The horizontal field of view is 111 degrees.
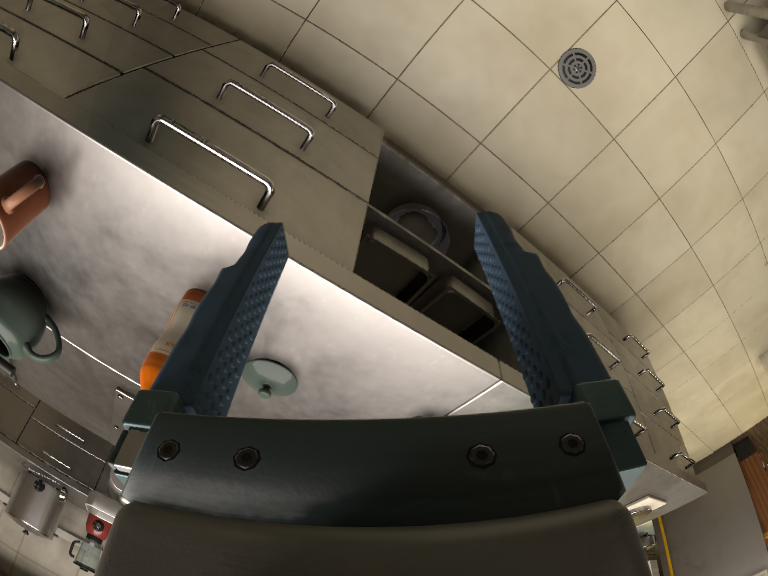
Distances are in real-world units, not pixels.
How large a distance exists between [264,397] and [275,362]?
0.183ft

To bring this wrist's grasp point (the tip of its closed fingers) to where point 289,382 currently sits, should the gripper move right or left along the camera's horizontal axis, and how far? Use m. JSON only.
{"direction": "left", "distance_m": 0.132}

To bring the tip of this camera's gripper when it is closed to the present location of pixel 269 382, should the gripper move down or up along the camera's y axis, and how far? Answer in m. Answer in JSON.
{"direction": "down", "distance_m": 0.156}

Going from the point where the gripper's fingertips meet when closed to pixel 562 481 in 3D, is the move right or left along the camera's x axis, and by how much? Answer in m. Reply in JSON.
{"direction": "right", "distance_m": 0.028}

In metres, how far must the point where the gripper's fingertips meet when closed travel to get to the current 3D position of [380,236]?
0.655

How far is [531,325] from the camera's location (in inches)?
3.83

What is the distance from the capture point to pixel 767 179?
3.495ft

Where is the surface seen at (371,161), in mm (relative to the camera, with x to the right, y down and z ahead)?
(-26, -267, 809)

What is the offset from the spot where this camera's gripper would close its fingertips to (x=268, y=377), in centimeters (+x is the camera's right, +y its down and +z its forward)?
(-15.9, 14.8, 36.2)

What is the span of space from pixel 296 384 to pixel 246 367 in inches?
2.99

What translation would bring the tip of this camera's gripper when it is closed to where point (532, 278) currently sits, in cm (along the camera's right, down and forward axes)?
(4.7, 2.0, -5.3)

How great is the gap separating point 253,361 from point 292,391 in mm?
77

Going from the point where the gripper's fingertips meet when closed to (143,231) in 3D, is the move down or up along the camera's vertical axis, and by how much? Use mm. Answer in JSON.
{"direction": "up", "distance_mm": 44}

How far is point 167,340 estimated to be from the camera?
0.385 metres

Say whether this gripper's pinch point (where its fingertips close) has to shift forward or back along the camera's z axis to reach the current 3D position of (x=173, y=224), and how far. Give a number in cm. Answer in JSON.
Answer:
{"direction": "forward", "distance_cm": 23.4}

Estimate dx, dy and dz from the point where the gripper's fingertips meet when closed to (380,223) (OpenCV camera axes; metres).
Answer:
(-0.006, -0.114, 0.668)

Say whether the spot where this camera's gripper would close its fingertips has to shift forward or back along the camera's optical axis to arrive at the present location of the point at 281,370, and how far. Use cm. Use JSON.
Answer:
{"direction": "forward", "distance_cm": 36.1}

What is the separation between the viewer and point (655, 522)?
2688 mm

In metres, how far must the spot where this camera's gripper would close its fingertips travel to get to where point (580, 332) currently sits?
0.097

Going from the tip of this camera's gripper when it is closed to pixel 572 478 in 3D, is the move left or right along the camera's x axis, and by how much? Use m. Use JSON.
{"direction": "right", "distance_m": 0.030}
